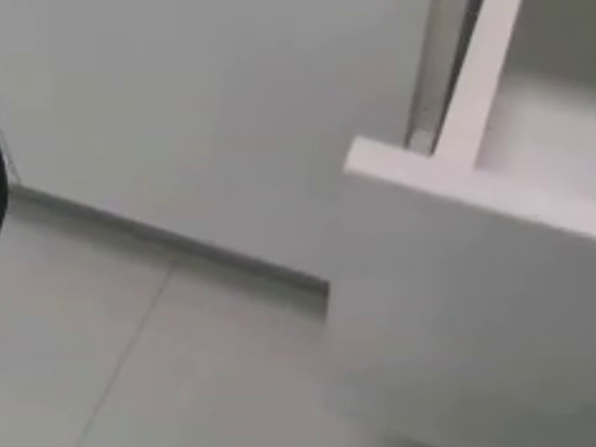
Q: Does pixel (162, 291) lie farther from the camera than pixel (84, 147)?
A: Yes
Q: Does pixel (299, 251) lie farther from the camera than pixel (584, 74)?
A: Yes
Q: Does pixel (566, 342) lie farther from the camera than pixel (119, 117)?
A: No
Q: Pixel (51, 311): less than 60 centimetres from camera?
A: No
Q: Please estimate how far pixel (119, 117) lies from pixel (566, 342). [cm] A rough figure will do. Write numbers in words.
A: Forty-two centimetres
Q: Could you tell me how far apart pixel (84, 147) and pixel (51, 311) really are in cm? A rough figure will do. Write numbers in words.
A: Twenty-one centimetres
